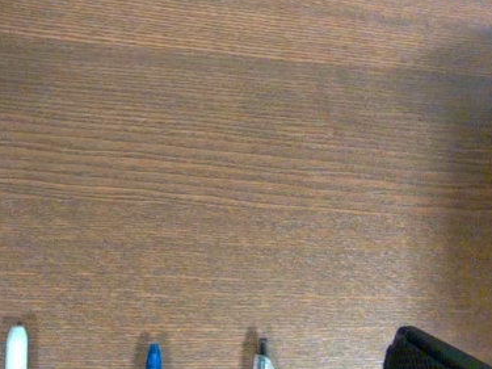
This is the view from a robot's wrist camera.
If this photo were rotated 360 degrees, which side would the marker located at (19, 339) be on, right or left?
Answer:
left
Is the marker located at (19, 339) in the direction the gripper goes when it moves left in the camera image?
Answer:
yes
